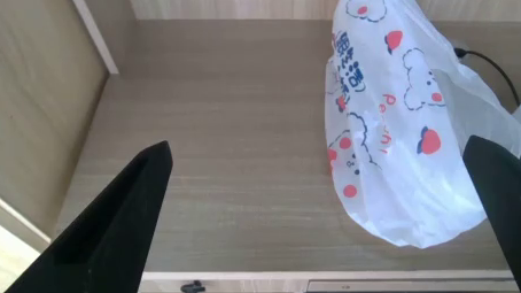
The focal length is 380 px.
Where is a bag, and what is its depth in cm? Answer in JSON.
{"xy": [410, 102], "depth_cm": 40.9}
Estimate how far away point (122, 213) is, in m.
0.09
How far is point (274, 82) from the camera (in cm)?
60.5
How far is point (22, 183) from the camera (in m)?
0.44
